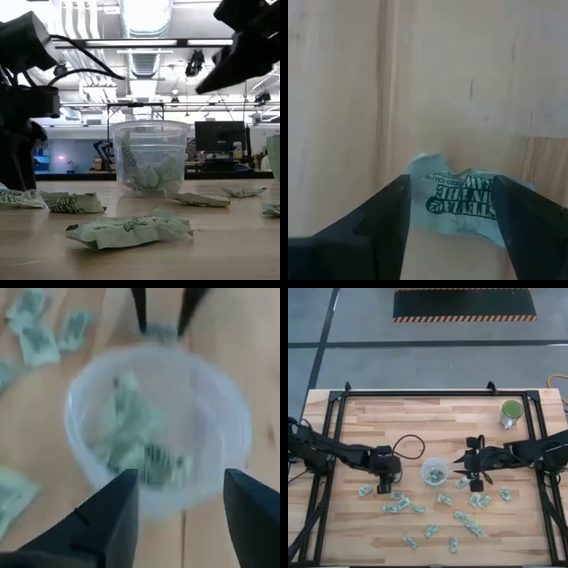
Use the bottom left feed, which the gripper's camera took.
A string stretched from point (1, 290) to point (56, 297) would measure 2.2 inches.
Comparing how far point (68, 298) and point (62, 489) are from the camera, the farther is point (68, 298).
Measured point to point, point (18, 291) and point (62, 489) are 9.2 inches apart.
From point (222, 322) to point (68, 298) it is 6.8 inches.
Looking through the camera, point (56, 297) is about 14.4 inches away.
In camera coordinates, point (112, 476) has a depth of 6.5 inches.
